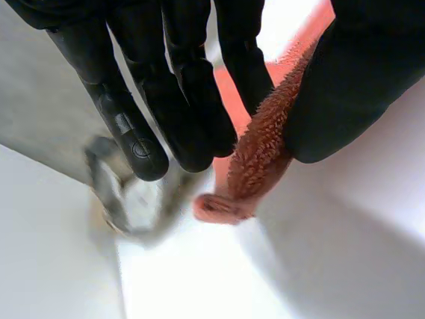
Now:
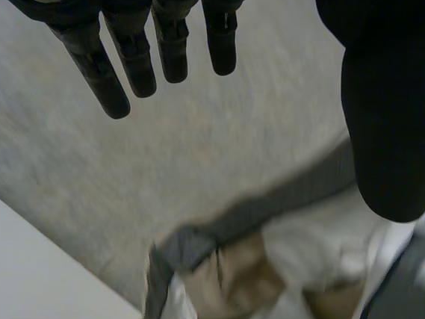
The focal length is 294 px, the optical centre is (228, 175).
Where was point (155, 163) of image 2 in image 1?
[84, 94]
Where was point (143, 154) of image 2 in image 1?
[74, 89]
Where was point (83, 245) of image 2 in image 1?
[49, 155]
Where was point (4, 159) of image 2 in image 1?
out of view
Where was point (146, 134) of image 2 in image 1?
[72, 74]
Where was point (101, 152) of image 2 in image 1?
[42, 92]
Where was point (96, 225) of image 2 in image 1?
[54, 142]
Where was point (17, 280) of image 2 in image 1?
[18, 178]
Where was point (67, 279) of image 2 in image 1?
[46, 176]
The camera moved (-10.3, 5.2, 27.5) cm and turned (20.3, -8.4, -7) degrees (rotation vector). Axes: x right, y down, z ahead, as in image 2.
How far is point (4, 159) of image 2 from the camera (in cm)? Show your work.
Match in image 1: out of view, so can't triangulate
Depth by eye ≈ 42.5 cm
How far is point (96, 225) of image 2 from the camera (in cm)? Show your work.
Match in image 1: (54, 142)
Lens distortion: small
Corrected for the turn = (54, 142) rotated by (-20.3, 8.4, 7) degrees = (105, 229)
Disparity in x = 105 − 96 = 9 px, too small to triangulate
Depth by eye ≈ 46.1 cm
